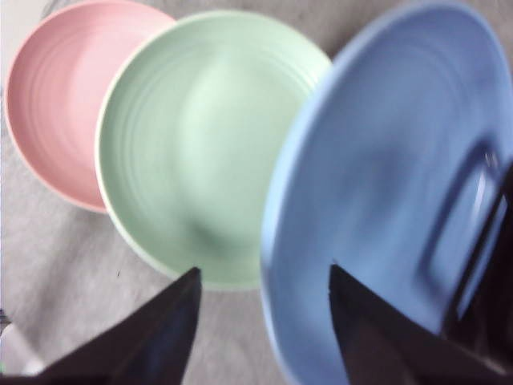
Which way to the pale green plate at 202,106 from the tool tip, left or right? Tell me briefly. Looks like left.
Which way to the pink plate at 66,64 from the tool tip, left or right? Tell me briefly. Looks like left.
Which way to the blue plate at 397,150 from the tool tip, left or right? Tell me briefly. Looks like right.
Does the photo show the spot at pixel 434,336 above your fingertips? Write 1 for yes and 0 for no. 0.
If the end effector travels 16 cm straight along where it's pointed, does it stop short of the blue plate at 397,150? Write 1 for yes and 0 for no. 0
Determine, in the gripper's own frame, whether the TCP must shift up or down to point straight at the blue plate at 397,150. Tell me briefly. You'd move up.
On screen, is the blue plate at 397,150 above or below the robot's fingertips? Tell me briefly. The blue plate at 397,150 appears above the robot's fingertips in the picture.
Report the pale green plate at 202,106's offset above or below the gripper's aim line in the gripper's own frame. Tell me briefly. The gripper should go 3.2 cm up.
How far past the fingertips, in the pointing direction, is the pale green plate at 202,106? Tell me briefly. Close to 18.5 cm.
